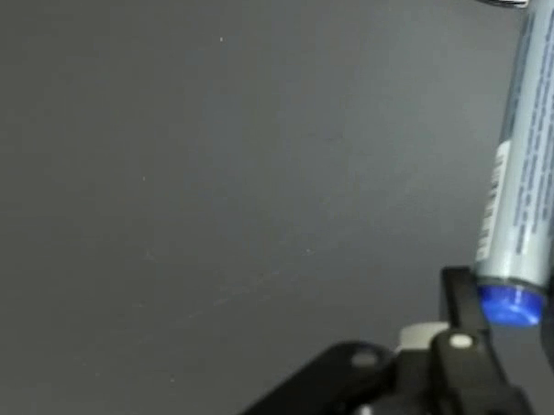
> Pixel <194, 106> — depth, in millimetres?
405 millimetres
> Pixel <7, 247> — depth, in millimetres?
504 millimetres
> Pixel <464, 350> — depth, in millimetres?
118 millimetres
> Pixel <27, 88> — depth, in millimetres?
424 millimetres
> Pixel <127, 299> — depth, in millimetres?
509 millimetres
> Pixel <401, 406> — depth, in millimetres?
115 millimetres
